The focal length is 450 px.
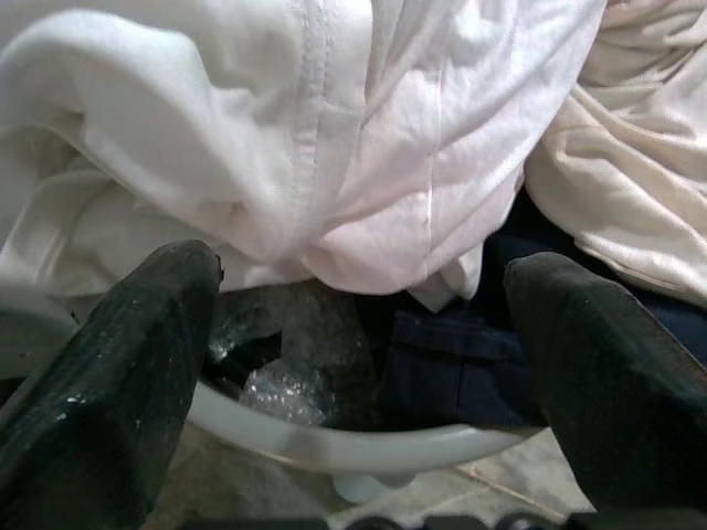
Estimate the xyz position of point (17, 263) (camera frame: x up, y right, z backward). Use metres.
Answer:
(0.000, -0.144, -0.194)

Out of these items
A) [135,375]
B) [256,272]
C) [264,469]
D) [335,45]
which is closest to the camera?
[135,375]

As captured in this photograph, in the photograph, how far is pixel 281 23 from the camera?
115 mm

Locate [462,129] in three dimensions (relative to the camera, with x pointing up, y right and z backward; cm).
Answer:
(4.8, 4.0, -16.4)

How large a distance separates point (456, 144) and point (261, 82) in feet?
0.25

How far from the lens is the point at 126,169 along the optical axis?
5.44 inches

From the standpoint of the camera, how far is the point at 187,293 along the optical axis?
7.9 cm

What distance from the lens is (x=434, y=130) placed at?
156mm

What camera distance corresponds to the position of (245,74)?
12.3 cm

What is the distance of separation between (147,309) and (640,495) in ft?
0.25

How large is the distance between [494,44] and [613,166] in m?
0.09

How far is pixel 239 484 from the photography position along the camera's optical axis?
2.383 ft

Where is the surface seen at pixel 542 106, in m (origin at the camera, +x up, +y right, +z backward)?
(0.064, 0.078, -0.184)

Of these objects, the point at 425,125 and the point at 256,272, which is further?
the point at 256,272

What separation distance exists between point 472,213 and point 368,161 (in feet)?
0.18

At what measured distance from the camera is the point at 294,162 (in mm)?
138

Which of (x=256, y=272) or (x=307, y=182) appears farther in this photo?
(x=256, y=272)

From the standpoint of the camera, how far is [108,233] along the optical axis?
20.9cm

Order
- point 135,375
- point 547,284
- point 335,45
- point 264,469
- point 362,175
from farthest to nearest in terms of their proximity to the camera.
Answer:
1. point 264,469
2. point 362,175
3. point 335,45
4. point 547,284
5. point 135,375

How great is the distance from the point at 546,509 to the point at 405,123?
0.79m

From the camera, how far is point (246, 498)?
28.31 inches
